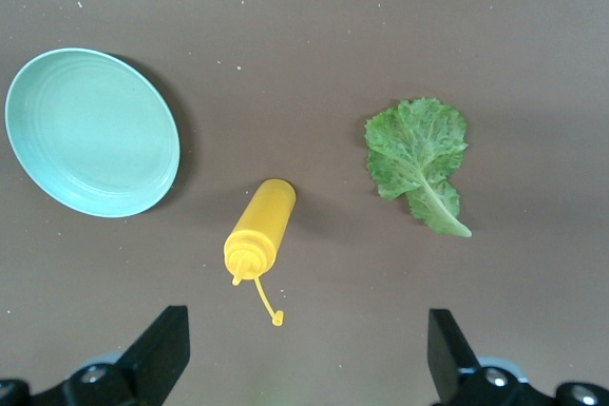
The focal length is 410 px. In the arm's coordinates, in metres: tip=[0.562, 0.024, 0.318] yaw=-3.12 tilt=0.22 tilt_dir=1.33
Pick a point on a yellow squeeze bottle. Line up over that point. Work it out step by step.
Yellow squeeze bottle: at (253, 242)
Where the gripper would land: (342, 130)
Offset right in the image ≈ -0.073 m
Offset up in the image ≈ -0.067 m
Image right, in the arm's axes = (cos(yaw), sin(yaw)) = (cos(-3.12), sin(-3.12)) = (-1.000, -0.022)
Image up, in the arm's axes = (-sin(yaw), cos(yaw)) = (0.022, -1.000)
Move = offset right × image right + offset up × image up = -0.073 × (-1.000, -0.022) + (-0.067) × (0.022, -1.000) = (0.072, 0.069) m
Target = tip + move = (0.562, 0.024) + (0.072, 0.069) = (0.634, 0.093) m
Length of the move = √(0.072² + 0.069²) = 0.100 m
Lined up to begin with (within 0.02 m)? 0.100 ≥ 0.02, so no
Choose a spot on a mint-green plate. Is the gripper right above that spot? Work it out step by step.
Mint-green plate: at (94, 136)
Where the gripper would land: (342, 130)
Offset right in the image ≈ -0.294 m
Offset up in the image ≈ -0.006 m
Image right, in the arm's axes = (cos(yaw), sin(yaw)) = (cos(-3.12), sin(-3.12)) = (-1.000, -0.022)
Image up, in the arm's axes = (-sin(yaw), cos(yaw)) = (0.022, -1.000)
Move = offset right × image right + offset up × image up = -0.294 × (-1.000, -0.022) + (-0.006) × (0.022, -1.000) = (0.294, 0.012) m
Target = tip + move = (0.562, 0.024) + (0.294, 0.012) = (0.856, 0.036) m
Length of the move = √(0.294² + 0.012²) = 0.294 m
Lined up (within 0.02 m)? 0.294 ≥ 0.02, so no
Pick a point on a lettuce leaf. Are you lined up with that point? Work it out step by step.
Lettuce leaf: at (417, 146)
Where the gripper would land: (342, 130)
Offset right in the image ≈ 0.083 m
Offset up in the image ≈ -0.013 m
Image right, in the arm's axes = (cos(yaw), sin(yaw)) = (cos(-3.12), sin(-3.12)) = (-1.000, -0.022)
Image up, in the arm's axes = (-sin(yaw), cos(yaw)) = (0.022, -1.000)
Move = offset right × image right + offset up × image up = 0.083 × (-1.000, -0.022) + (-0.013) × (0.022, -1.000) = (-0.083, 0.011) m
Target = tip + move = (0.562, 0.024) + (-0.083, 0.011) = (0.479, 0.035) m
Length of the move = √((-0.083)² + 0.011²) = 0.084 m
Lined up (within 0.02 m)? 0.084 ≥ 0.02, so no
